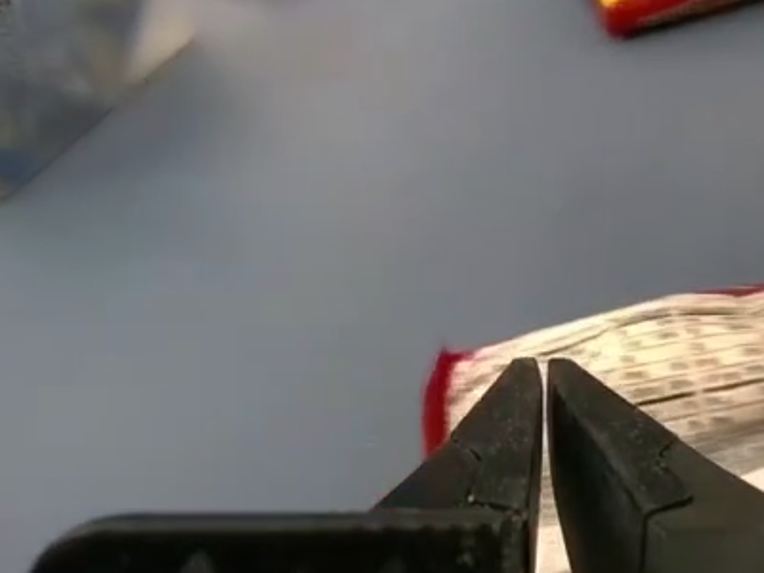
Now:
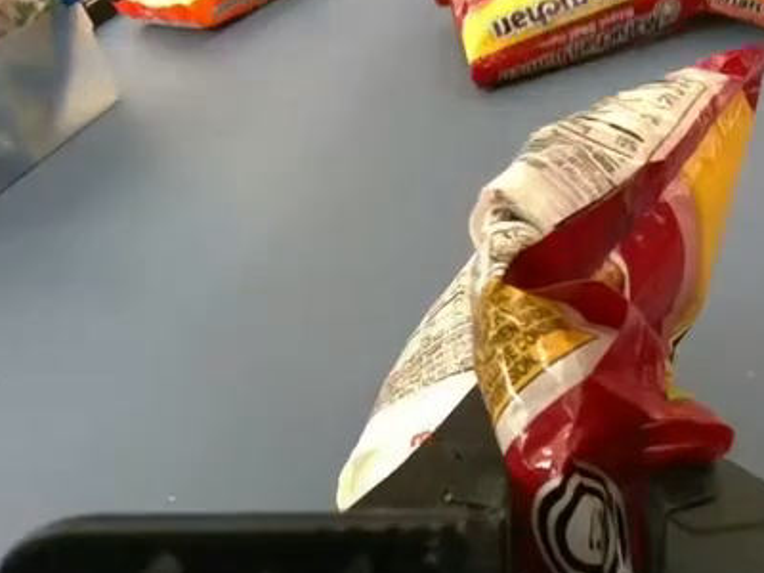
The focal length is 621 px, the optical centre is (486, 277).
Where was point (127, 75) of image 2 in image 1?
[200, 14]
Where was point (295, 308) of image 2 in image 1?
[437, 288]
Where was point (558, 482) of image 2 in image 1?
moved
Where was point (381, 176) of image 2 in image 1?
[513, 135]
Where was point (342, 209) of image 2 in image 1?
[474, 172]
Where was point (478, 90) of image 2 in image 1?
[611, 38]
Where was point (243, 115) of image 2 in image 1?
[338, 60]
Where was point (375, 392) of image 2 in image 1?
hidden
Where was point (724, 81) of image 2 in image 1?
moved
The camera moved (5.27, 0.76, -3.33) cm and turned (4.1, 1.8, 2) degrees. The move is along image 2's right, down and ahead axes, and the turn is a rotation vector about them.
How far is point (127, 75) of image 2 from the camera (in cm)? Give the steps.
In image 1: (200, 14)
Lens distortion: small
Corrected for the turn = (200, 14) rotated by (-4.1, -1.8, -2) degrees = (176, 72)
Shift in x = 176 - 127 = 49 px
Pixels from centre = 176 - 486 = -310 px
Depth = (focal length × move right - pixels from centre × move ahead) / shift = (621 × 5.27 - (-310) × (-3.33)) / 49 = (3272.67 - 1032.3) / 49 = 2240.37 / 49 = 45.7 cm
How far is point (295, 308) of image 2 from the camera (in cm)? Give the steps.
In image 1: (437, 288)
Lens distortion: small
Corrected for the turn = (437, 288) rotated by (-4.1, -1.8, -2) degrees = (418, 335)
Shift in x = 418 - 295 = 123 px
Pixels from centre = 418 - 486 = -68 px
Depth = (focal length × move right - pixels from centre × move ahead) / shift = (621 × 5.27 - (-68) × (-3.33)) / 123 = (3272.67 - 226.44) / 123 = 3046.23 / 123 = 24.8 cm
